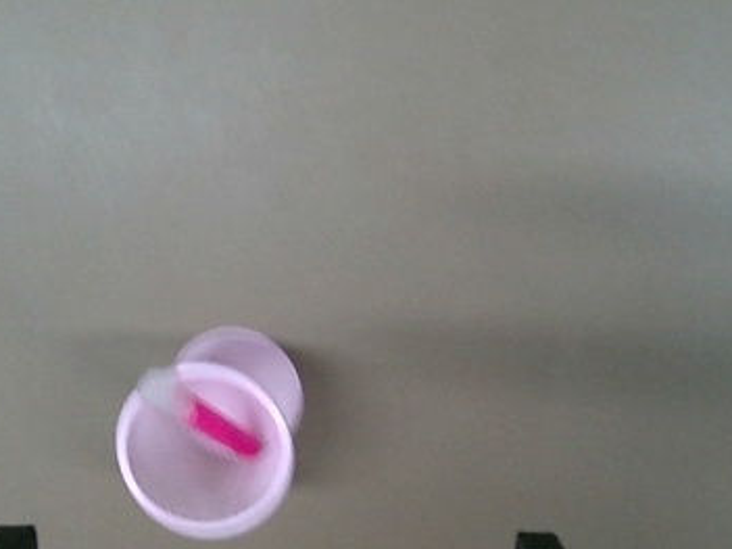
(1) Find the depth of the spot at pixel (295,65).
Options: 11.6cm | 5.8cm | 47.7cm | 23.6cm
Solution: 47.7cm
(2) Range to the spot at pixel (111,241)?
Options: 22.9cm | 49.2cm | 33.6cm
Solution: 49.2cm
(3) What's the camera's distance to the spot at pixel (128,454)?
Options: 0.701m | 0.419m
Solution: 0.419m
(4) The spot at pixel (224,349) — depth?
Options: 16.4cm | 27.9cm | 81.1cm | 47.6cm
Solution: 47.6cm
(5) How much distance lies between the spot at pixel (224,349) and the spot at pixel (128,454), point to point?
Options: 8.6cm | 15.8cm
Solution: 8.6cm
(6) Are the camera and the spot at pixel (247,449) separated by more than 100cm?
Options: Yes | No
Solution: No
